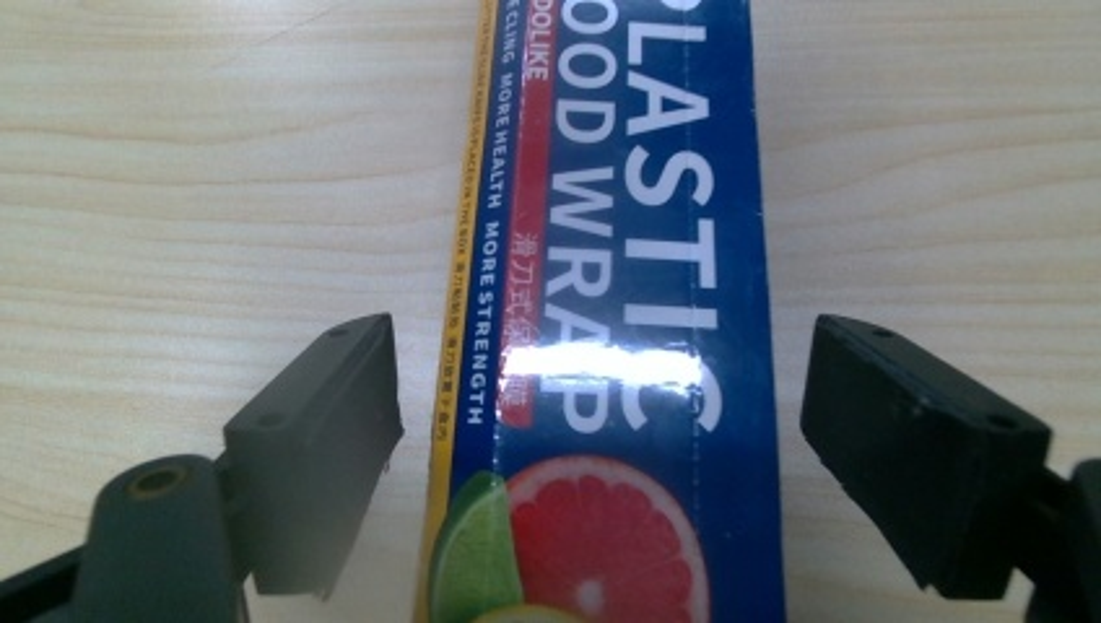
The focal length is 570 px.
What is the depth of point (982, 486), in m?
0.062
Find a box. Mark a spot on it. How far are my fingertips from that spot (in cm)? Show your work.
Where the fingertips would meet: at (594, 344), depth ≈ 11.2 cm
Box: at (621, 323), depth ≈ 8.3 cm
Ahead = object depth − fingertip depth = 8.3 − 11.2 = -2.9 cm
Right of the fingertips ≈ 0.2 cm
Down from the fingertips ≈ -0.5 cm
Total distance = √(ahead² + right² + down²) = √((-2.9)² + 0.2² + (-0.5)²) = 2.9 cm
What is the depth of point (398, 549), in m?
0.129
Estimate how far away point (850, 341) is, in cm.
8.2
